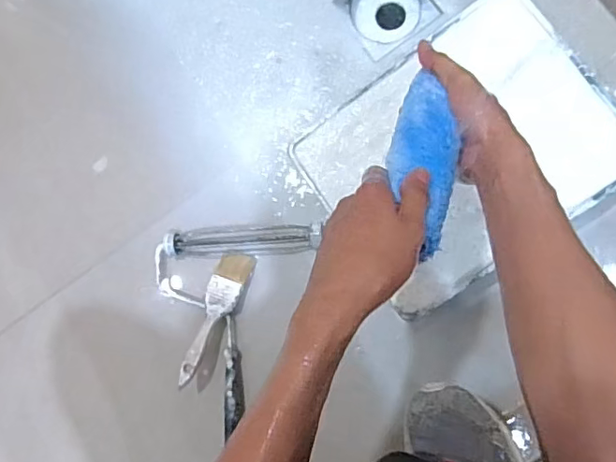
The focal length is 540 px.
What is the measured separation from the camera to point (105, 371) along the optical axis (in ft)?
2.712

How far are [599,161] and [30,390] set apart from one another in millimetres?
877

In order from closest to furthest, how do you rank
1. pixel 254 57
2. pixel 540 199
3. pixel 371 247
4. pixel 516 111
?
pixel 371 247 < pixel 540 199 < pixel 516 111 < pixel 254 57

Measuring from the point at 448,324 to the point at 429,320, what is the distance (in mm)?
27

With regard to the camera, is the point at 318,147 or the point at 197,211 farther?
the point at 197,211

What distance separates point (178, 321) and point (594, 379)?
60.6 cm

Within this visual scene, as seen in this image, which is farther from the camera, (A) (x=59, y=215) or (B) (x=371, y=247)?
(A) (x=59, y=215)

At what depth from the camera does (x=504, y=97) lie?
0.699 metres

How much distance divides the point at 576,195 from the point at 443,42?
26.2 cm

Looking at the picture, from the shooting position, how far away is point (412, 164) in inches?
17.82

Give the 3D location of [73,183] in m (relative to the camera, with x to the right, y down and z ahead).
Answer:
(-0.370, -0.074, 0.844)

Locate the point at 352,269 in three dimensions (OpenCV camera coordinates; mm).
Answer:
(30, 26, 360)

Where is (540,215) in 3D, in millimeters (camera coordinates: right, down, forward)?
(182, -12, 420)

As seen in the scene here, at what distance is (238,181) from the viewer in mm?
816

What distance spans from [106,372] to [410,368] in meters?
0.462

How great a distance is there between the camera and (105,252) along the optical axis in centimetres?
83.5

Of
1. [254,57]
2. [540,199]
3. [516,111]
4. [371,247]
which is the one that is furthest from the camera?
[254,57]

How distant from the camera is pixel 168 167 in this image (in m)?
0.831

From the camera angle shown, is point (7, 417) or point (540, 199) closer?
point (540, 199)

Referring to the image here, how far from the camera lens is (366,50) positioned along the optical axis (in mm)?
770

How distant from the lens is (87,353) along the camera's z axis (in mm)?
829

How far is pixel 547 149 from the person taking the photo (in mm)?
697

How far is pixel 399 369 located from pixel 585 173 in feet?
1.161
